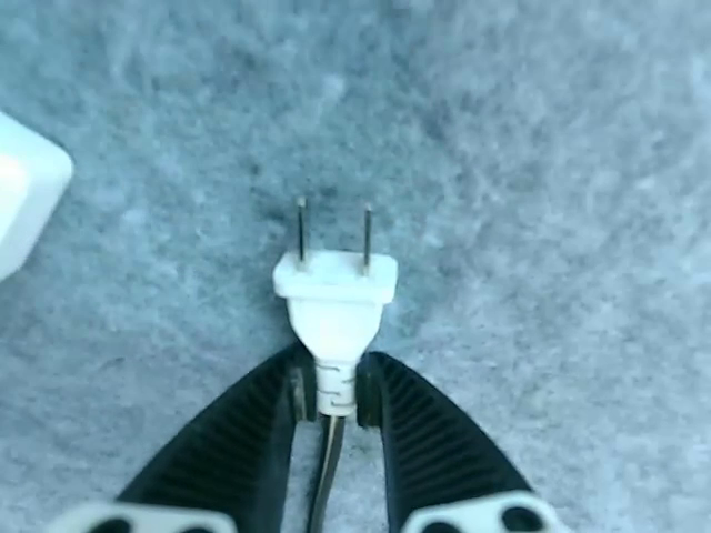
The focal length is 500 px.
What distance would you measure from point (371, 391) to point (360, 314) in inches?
0.74

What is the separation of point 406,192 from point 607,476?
0.105 m

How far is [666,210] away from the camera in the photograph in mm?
116

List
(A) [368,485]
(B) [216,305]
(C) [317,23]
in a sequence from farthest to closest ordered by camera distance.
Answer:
(A) [368,485] > (B) [216,305] > (C) [317,23]

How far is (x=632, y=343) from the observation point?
13.0cm

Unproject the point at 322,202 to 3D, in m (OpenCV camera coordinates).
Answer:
(-0.011, -0.015, 0.115)

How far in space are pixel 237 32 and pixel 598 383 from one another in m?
0.122

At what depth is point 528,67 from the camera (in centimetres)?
10.4

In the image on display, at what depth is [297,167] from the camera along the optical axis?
112 mm

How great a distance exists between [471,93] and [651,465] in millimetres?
119

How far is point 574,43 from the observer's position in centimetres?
10.3

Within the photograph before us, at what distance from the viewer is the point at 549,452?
0.144 meters

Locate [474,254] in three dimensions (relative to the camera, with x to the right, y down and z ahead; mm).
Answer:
(25, -3, 120)

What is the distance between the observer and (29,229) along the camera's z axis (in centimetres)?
11.0

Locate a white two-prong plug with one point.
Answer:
(334, 290)

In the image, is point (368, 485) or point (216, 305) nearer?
point (216, 305)

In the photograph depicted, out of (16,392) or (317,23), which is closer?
(317,23)

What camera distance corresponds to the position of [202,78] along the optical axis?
4.10 inches
